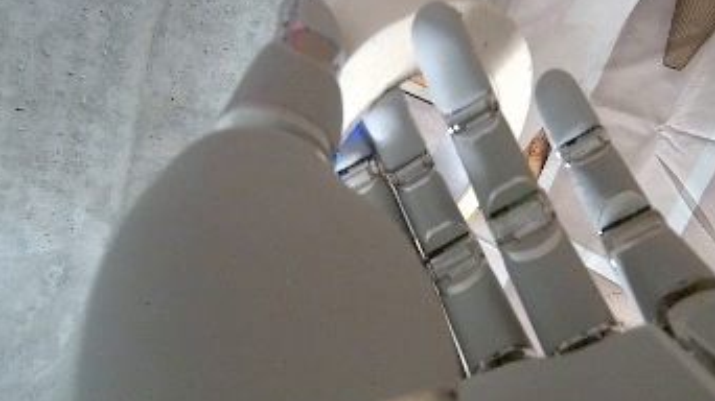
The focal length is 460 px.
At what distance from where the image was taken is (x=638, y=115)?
1.585ft

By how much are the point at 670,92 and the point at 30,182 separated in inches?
38.70

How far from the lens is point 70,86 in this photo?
0.859m

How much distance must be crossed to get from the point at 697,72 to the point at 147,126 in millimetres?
907

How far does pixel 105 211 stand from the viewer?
987mm

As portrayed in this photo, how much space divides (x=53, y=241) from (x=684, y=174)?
3.392ft

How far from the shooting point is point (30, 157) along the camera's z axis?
866 millimetres

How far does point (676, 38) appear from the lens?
1.517 feet

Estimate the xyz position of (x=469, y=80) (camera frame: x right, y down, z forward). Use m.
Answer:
(0.031, -0.030, 0.127)

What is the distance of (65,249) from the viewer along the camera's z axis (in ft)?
3.178

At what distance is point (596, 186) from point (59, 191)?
0.993 meters

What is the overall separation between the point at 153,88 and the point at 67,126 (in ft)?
0.501

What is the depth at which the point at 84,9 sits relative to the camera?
82.9 cm

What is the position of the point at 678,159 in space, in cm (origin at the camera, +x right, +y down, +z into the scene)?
(33.3, -3.9, 45.1)

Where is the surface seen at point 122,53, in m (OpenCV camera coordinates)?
(-0.400, -0.231, 0.887)

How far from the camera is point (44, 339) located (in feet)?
3.339

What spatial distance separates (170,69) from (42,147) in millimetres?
245

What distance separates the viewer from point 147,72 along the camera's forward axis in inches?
36.48
